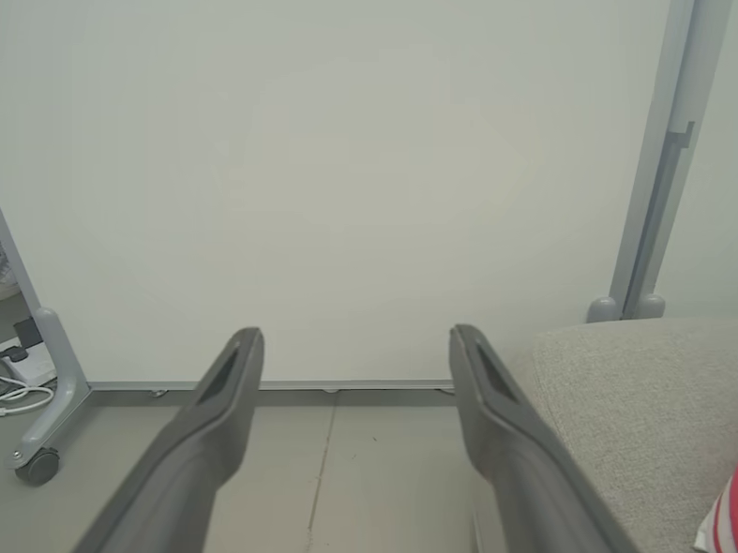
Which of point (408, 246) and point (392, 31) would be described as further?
point (408, 246)

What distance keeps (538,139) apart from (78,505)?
2.930ft

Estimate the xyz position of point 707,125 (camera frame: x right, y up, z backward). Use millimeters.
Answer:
(454, 203, -631)

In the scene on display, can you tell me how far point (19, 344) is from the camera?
1.07 metres

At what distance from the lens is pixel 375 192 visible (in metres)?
0.68

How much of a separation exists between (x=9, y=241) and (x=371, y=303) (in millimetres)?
604

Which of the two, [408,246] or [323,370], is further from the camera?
[323,370]

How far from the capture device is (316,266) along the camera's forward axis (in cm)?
73.6

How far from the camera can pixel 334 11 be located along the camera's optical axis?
1.911ft

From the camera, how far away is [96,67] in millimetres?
612

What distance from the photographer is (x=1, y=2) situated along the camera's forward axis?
0.58 metres

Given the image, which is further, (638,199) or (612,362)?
(638,199)

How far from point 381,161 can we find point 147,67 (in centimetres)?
33.8

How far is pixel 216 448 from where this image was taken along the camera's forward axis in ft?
0.25

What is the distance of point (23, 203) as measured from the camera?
0.70 metres

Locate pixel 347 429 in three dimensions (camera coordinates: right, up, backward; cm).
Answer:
(-3.9, -28.4, -83.3)

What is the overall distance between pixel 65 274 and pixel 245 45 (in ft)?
1.59
